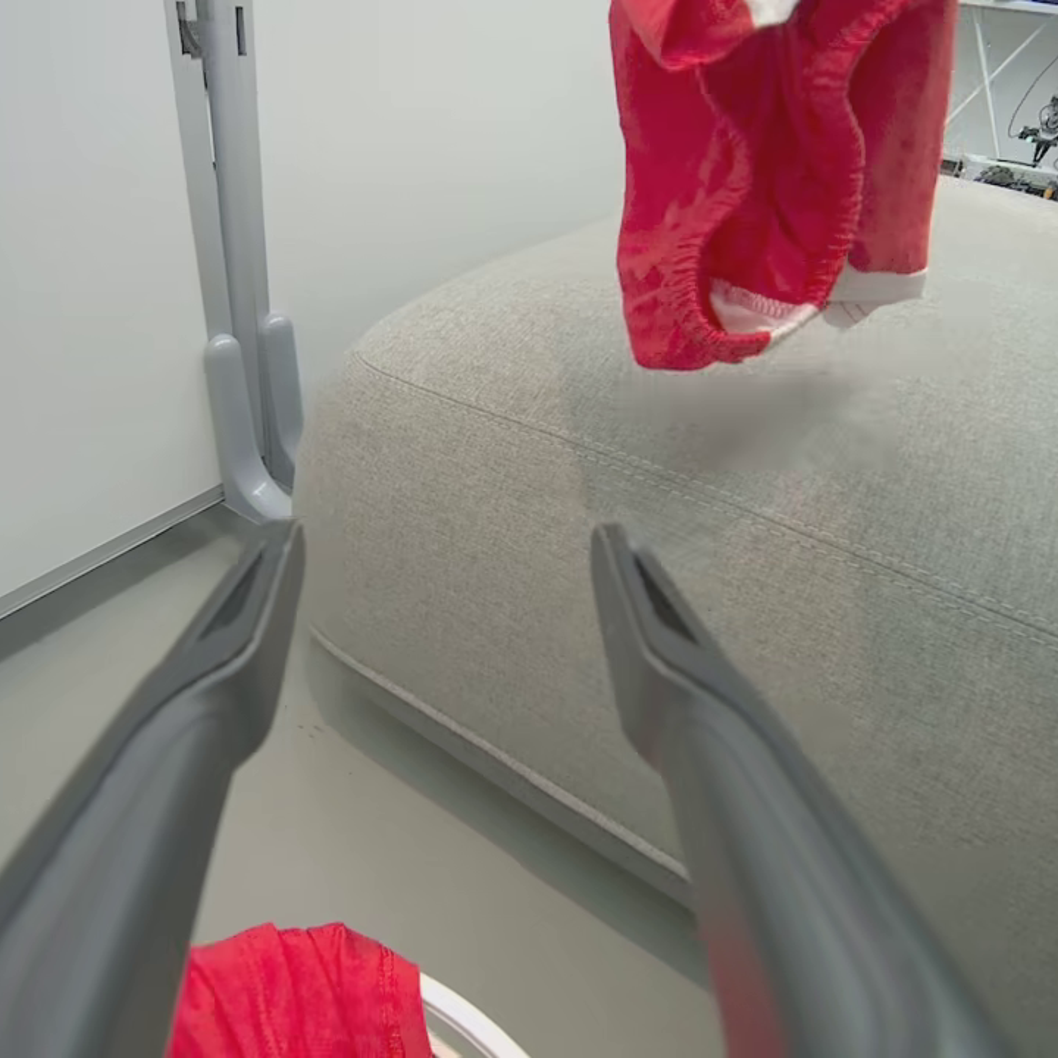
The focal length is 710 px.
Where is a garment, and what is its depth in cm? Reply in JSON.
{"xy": [782, 93], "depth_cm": 26.3}
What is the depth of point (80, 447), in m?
0.621
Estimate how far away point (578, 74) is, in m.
0.979
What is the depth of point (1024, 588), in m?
0.293
